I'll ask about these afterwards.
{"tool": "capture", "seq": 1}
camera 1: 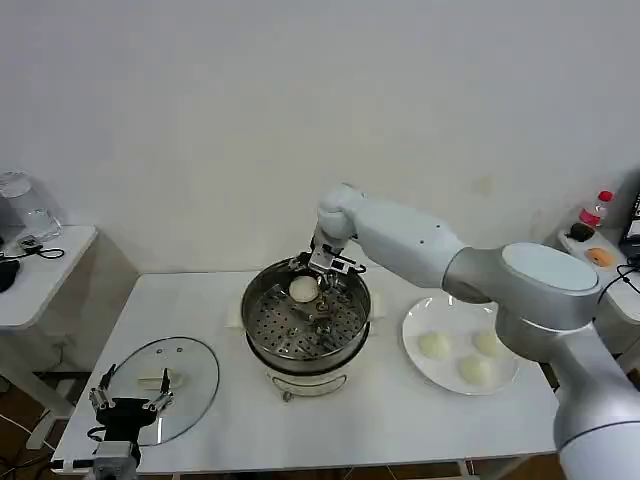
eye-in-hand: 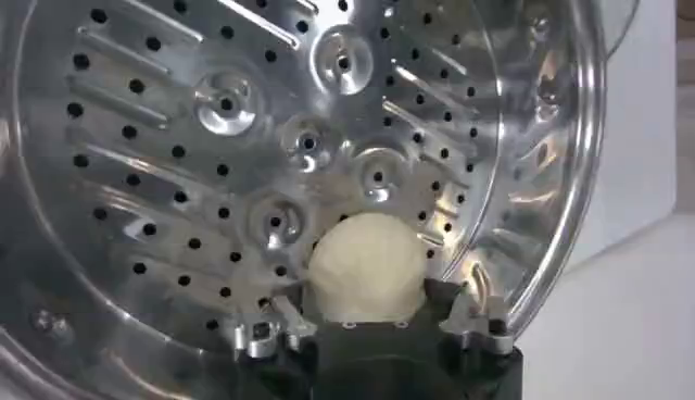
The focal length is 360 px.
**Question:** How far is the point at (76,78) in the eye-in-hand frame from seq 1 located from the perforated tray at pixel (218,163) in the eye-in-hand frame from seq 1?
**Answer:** 3 inches

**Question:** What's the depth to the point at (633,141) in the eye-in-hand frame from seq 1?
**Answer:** 20 inches

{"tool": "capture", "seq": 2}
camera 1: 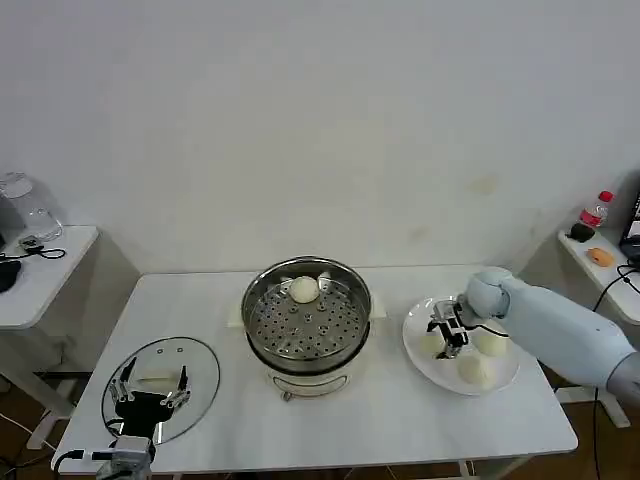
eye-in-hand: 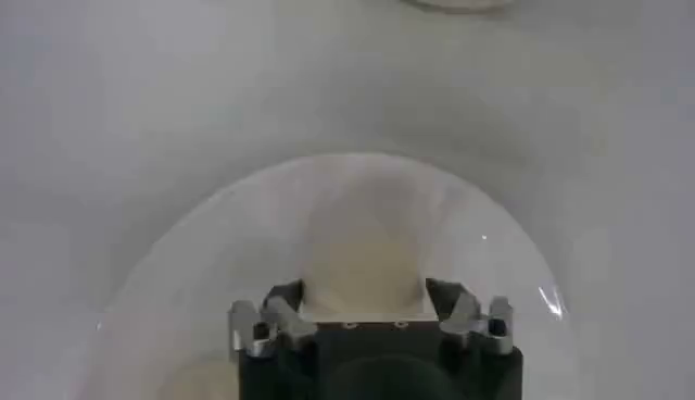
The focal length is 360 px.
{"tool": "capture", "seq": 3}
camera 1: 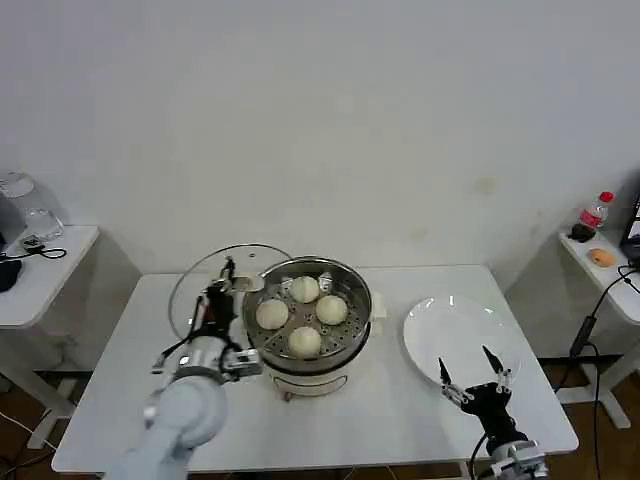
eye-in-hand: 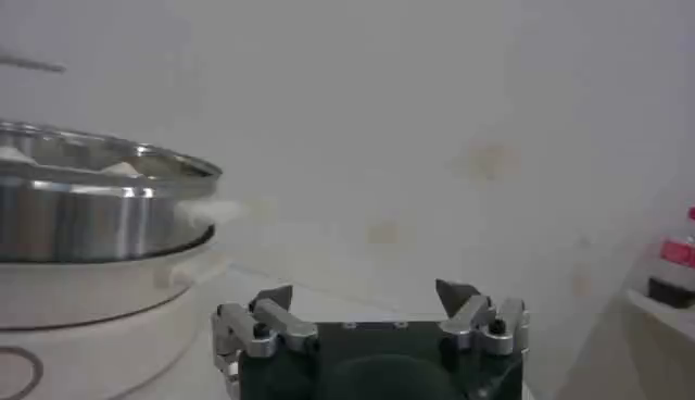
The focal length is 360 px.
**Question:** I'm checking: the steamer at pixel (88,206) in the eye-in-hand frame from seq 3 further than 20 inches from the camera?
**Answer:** no

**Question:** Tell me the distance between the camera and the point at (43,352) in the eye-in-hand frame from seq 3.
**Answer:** 11 inches

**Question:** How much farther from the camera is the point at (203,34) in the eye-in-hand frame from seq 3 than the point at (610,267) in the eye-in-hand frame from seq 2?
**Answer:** 15 inches

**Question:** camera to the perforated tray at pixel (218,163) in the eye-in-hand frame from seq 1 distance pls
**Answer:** 8 inches

